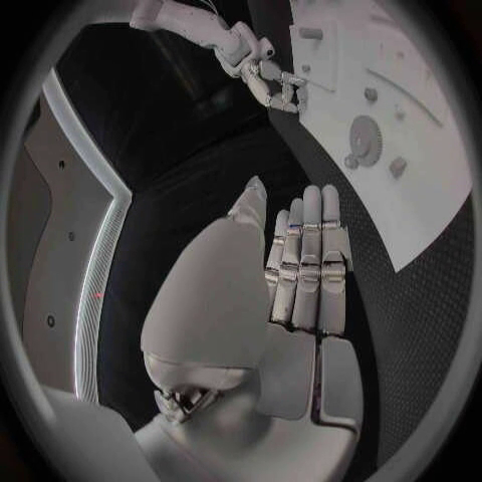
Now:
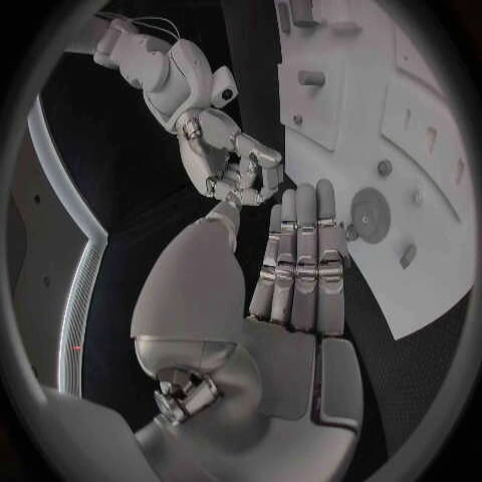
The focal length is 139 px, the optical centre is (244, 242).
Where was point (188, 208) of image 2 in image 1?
[211, 166]
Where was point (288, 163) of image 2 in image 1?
[303, 112]
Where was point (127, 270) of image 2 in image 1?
[150, 222]
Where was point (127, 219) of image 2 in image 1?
[151, 178]
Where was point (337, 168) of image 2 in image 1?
[339, 106]
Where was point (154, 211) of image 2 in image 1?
[178, 169]
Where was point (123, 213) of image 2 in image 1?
[147, 172]
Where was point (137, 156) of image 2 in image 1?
[161, 117]
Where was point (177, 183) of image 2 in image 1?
[201, 143]
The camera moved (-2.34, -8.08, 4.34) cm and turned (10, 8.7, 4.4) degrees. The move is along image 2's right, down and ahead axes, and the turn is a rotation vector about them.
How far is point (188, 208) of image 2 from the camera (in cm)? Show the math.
Same point in image 1: (211, 166)
Lens distortion: too large to triangulate
Depth ~ 114.9 cm
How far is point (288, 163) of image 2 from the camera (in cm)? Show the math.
Same point in image 1: (303, 112)
Lens distortion: too large to triangulate
Depth ~ 34.2 cm
